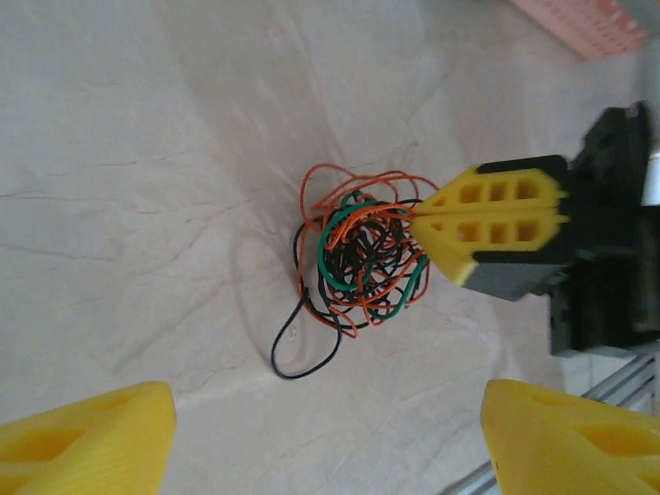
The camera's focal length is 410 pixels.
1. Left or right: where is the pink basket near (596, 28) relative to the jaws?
right
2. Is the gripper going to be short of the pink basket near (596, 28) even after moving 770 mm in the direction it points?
Nope.
